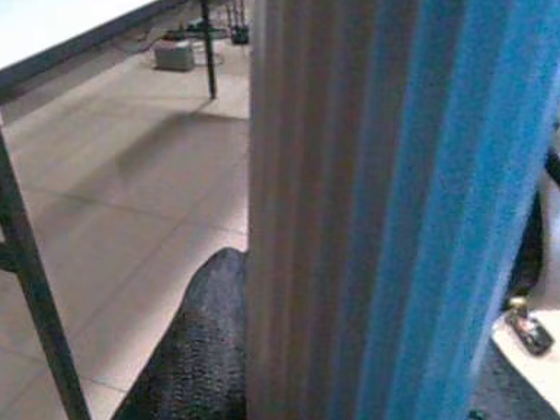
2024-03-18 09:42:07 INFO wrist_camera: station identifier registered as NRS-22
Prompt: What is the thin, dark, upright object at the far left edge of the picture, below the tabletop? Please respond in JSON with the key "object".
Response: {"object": "table leg"}

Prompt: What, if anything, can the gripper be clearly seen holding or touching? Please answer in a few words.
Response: Nothing clearly visible

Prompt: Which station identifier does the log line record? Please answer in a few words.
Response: NRS-22

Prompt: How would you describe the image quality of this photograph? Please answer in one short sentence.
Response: The image is grainy and somewhat blurry.

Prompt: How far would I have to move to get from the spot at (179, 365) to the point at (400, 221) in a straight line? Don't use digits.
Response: Three centimetres.

